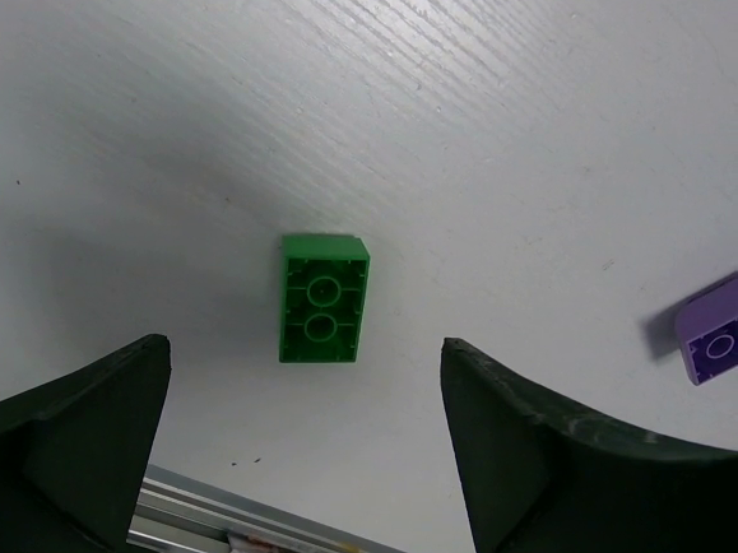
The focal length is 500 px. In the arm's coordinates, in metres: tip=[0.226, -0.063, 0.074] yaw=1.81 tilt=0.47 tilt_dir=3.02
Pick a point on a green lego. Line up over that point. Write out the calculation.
Green lego: at (325, 264)
Where the gripper would land: (286, 287)
Gap right in the picture ≈ 0.015 m
Gap up in the picture ≈ 0.008 m
Picture right, in the arm's axes = (cos(yaw), sin(yaw)) = (cos(1.81), sin(1.81)) = (-0.237, 0.972)
Picture up, in the arm's axes = (-sin(yaw), cos(yaw)) = (-0.972, -0.237)
Move = gap right × picture right + gap up × picture up = 0.015 × (-0.237, 0.972) + 0.008 × (-0.972, -0.237) = (-0.011, 0.013) m
Target = tip + move = (0.226, -0.063) + (-0.011, 0.013) = (0.215, -0.050) m
Distance to move = √((-0.011)² + 0.013²) = 0.017 m
Lined up already (within 0.02 m)? 0.017 < 0.02, so yes
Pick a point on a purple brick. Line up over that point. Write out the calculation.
Purple brick: at (708, 317)
Where the gripper would land: (286, 287)
Gap right in the picture ≈ 0.193 m
Gap up in the picture ≈ -0.029 m
Picture right, in the arm's axes = (cos(yaw), sin(yaw)) = (cos(1.81), sin(1.81)) = (-0.237, 0.972)
Picture up, in the arm's axes = (-sin(yaw), cos(yaw)) = (-0.972, -0.237)
Move = gap right × picture right + gap up × picture up = 0.193 × (-0.237, 0.972) + (-0.029) × (-0.972, -0.237) = (-0.018, 0.194) m
Target = tip + move = (0.226, -0.063) + (-0.018, 0.194) = (0.208, 0.131) m
Distance to move = √((-0.018)² + 0.194²) = 0.195 m
Lined up already (within 0.02 m)? 0.195 ≥ 0.02, so no
